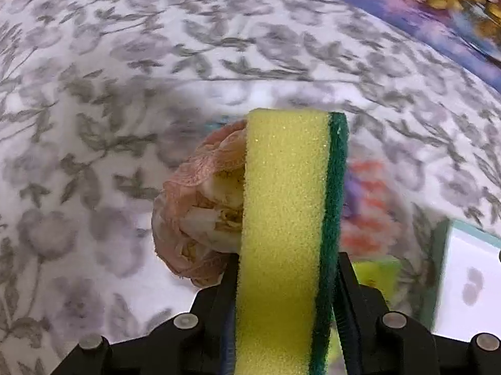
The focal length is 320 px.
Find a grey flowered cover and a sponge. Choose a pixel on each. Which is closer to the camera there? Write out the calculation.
Grey flowered cover: at (21, 172), depth ≈ 23.5 cm
Sponge: at (296, 150), depth ≈ 8.9 cm
Comparison: 8.9 < 23.5
Closer: sponge
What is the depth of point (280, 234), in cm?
8.8
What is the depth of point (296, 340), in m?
0.08
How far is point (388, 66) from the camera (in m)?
0.41
